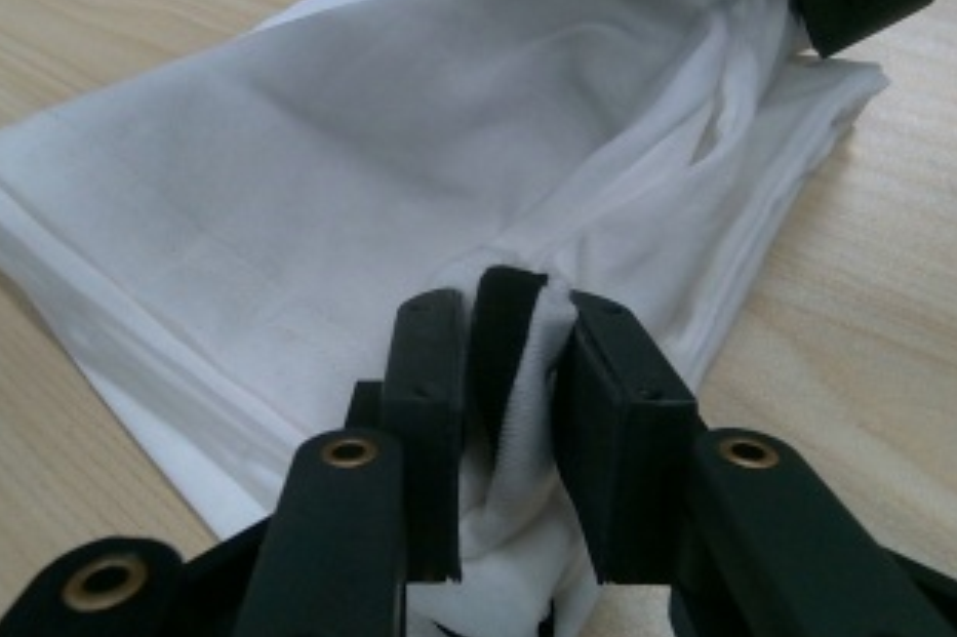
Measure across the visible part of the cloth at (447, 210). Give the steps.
Real size ≈ 18.2 cm
Endpoints: (90, 378), (795, 48)
Size in the image = √((795 − 90)² + (378 − 48)²) = 778 px
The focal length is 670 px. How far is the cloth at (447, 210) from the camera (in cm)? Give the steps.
Depth = focal length × real size ÷ size in the image = 670 × 18.2 ÷ 778 = 15.7 cm
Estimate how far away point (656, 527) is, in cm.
7.3
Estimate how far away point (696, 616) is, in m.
0.07
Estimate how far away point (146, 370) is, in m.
0.14
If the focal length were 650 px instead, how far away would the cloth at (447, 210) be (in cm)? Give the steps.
Depth = focal length × real size ÷ size in the image = 650 × 18.2 ÷ 778 = 15.2 cm
